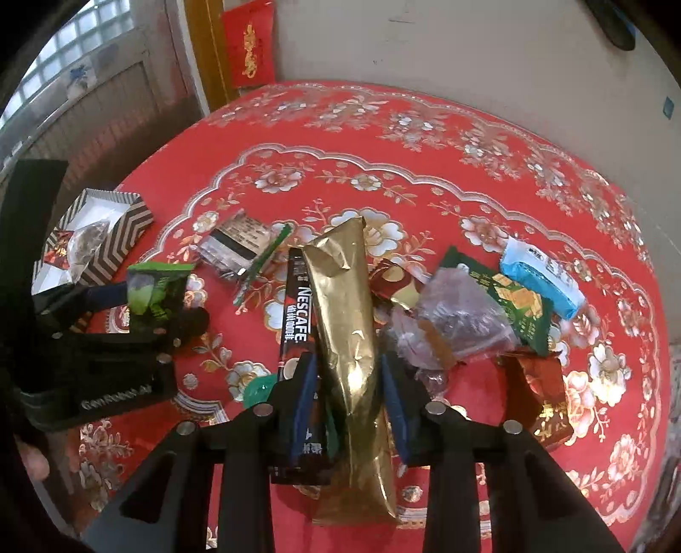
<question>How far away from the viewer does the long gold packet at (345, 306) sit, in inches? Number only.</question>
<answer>4.9</answer>
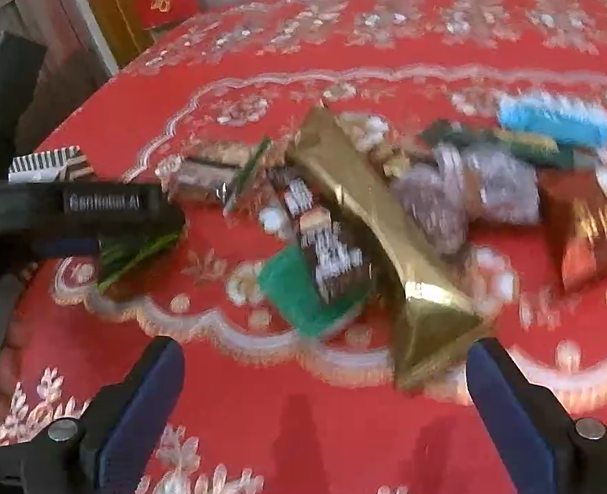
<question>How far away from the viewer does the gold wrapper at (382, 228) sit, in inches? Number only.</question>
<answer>7.3</answer>
